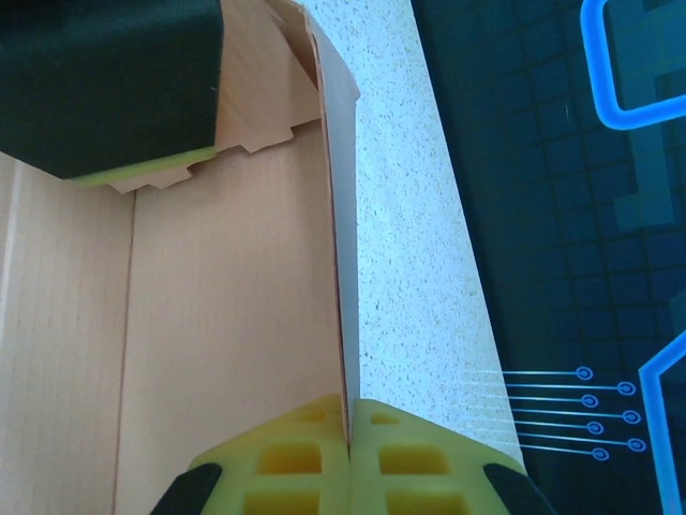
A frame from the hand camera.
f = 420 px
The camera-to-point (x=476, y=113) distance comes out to 45.6 cm.
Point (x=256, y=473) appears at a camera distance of 6.3 cm.
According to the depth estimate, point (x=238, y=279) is 13.6 cm from the camera.
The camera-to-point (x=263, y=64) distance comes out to 10.4 cm.
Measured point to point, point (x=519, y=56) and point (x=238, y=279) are 41.1 cm apart.
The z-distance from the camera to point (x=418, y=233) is 37.6 cm.
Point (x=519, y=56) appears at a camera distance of 41.8 cm.
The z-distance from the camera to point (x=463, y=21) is 43.5 cm.
